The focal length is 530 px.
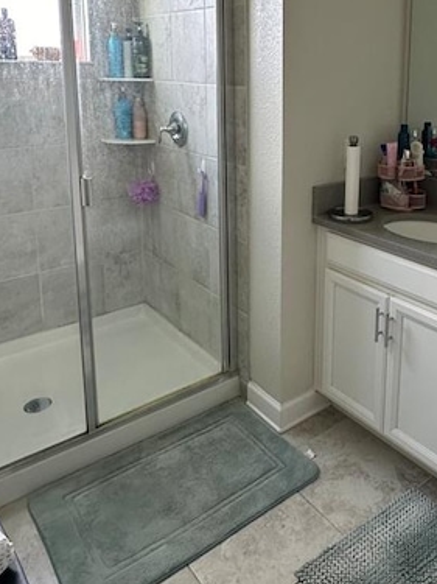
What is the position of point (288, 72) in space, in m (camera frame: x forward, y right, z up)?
(1.87, 0.26, 0.82)

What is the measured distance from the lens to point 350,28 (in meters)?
1.94

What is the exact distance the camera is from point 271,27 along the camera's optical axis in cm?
185

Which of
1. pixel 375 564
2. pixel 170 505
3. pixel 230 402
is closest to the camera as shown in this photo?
pixel 375 564

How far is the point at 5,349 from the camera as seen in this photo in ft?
9.76

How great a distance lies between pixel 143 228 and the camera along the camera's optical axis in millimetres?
2796

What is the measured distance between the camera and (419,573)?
177 cm

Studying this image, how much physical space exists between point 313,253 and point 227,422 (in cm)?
82

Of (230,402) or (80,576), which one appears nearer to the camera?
(80,576)

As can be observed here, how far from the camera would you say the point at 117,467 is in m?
2.36

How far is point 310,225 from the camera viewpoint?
7.13 feet

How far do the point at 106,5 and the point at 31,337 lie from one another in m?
1.66

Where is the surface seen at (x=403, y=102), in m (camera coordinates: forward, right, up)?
(2.21, 0.84, 0.86)

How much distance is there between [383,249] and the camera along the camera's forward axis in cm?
187

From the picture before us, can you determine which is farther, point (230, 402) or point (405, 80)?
point (230, 402)

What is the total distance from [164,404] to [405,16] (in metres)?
1.98

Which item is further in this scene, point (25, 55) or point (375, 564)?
point (25, 55)

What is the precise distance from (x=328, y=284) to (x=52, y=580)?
1.27m

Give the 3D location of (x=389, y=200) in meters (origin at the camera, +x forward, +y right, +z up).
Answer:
(2.18, 0.73, 0.39)

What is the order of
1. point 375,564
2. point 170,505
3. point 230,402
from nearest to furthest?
point 375,564, point 170,505, point 230,402

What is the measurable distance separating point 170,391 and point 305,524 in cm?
85

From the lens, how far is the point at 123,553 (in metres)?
2.00

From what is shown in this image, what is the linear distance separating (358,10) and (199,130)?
890 millimetres
